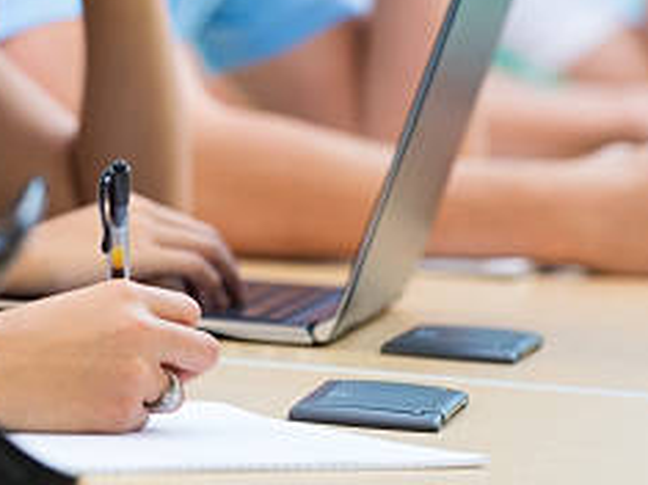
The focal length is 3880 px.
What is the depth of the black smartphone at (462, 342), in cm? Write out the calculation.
Opposite edges: (390, 338), (539, 348)
Real size across the view ≈ 11.0 cm
Size in the image = √((539 − 390)² + (348 − 338)²) = 149 px
Depth = focal length × real size / size in the image = 3880 × 11.0 / 149 = 286.4 cm
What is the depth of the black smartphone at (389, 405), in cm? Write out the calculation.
Opposite edges: (299, 400), (463, 410)
Real size across the view ≈ 10.7 cm
Size in the image = √((463 − 299)² + (410 − 400)²) = 164 px
Depth = focal length × real size / size in the image = 3880 × 10.7 / 164 = 253.1 cm
